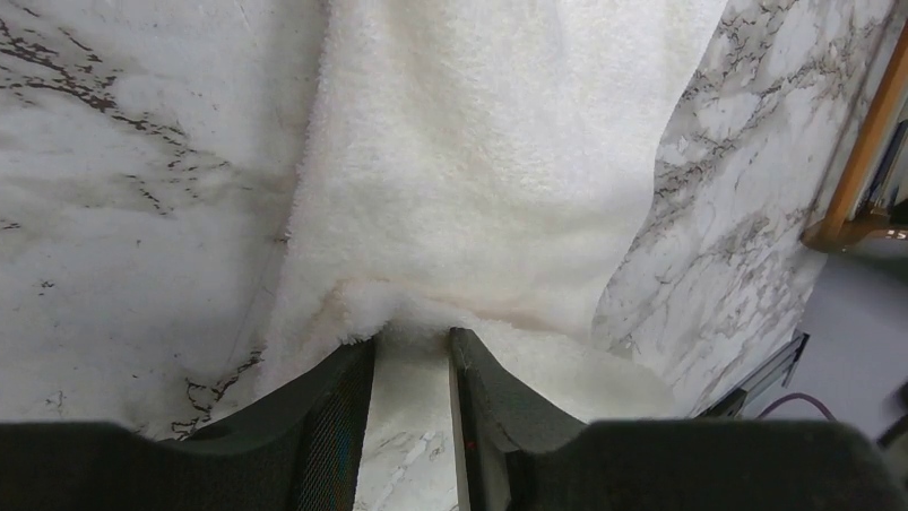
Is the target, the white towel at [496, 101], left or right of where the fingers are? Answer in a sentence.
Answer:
To grasp the white towel at [496, 101], the jaws have to slide right.
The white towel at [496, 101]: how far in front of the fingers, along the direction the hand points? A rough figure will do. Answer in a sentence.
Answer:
Ignoring sideways offset, the white towel at [496, 101] is ahead of the fingertips along the approach axis by 0.05 metres.
